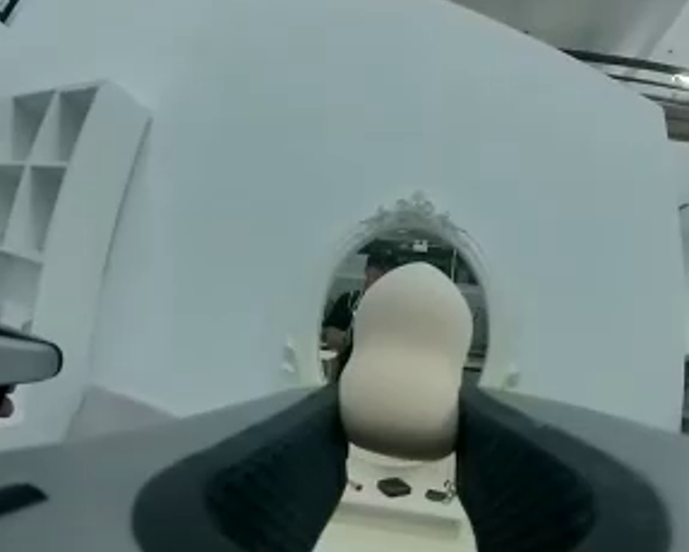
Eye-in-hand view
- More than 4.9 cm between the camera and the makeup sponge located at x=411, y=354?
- Yes
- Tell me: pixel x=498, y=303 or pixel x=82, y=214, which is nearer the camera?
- Pixel x=498, y=303
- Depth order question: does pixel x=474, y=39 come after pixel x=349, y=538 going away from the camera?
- Yes
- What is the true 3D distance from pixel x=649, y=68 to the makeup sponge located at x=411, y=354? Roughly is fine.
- 403 cm
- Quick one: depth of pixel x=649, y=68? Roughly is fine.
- 229 cm
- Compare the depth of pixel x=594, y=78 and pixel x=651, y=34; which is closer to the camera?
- Pixel x=594, y=78
